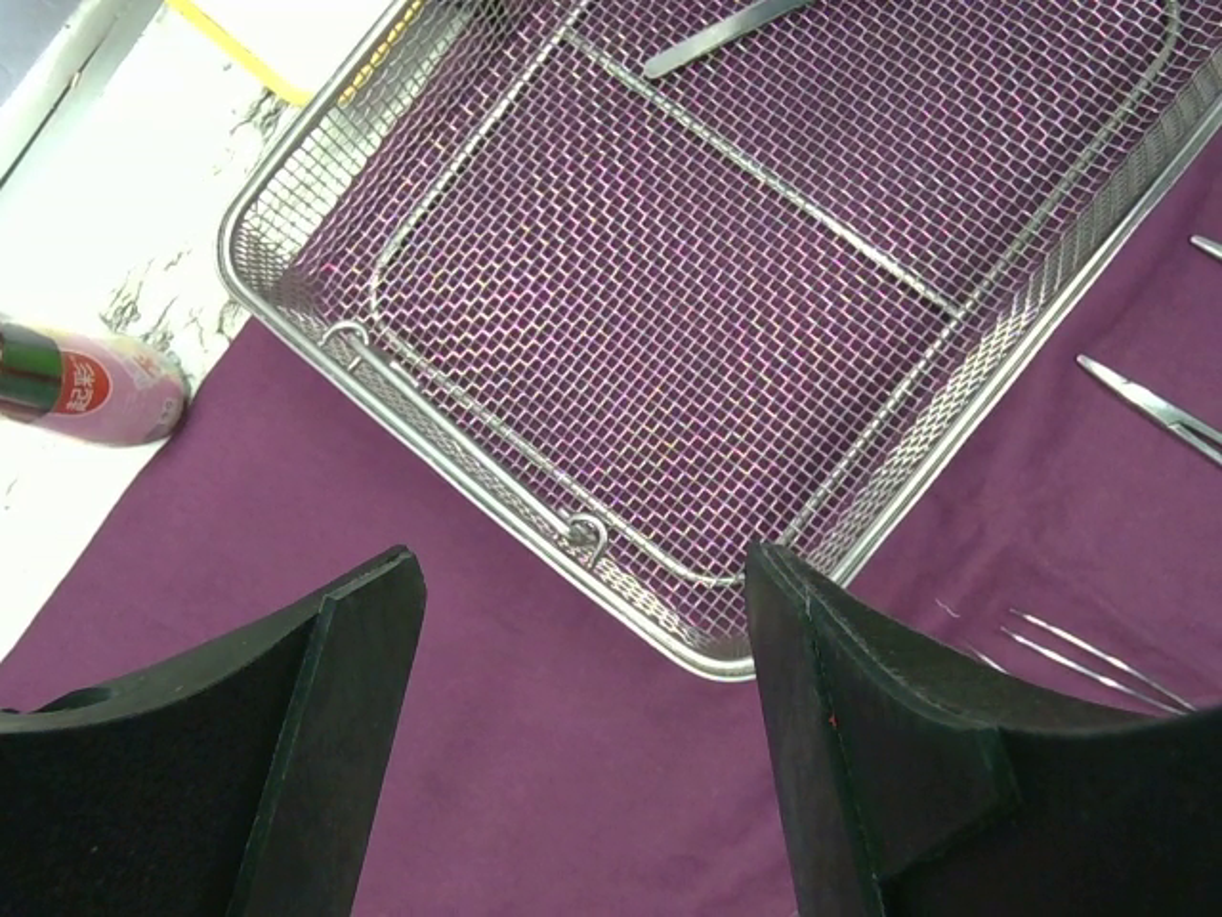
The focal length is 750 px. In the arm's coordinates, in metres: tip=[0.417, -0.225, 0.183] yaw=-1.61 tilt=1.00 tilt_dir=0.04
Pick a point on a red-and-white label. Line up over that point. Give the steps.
Red-and-white label: pixel (86, 381)
Spot straight below the gripper: (645, 560)
Offset right in the picture: about -0.209 m
Offset up in the picture: about 0.069 m
Picture right, in the arm's axes = (cos(yaw), sin(yaw)) = (cos(-1.61), sin(-1.61)) = (-0.039, -0.999)
Picture up, in the arm's axes = (-sin(yaw), cos(yaw)) = (0.999, -0.039)
Move = offset right * picture right + offset up * picture up = -0.209 * (-0.039, -0.999) + 0.069 * (0.999, -0.039) = (0.077, 0.206) m
Target = tip + move = (0.417, -0.225) + (0.077, 0.206) = (0.494, -0.019) m
Length of the move = sqrt(0.077^2 + 0.206^2) = 0.220 m
Lined up before the move (within 0.02 m)? 0.220 >= 0.02, so no
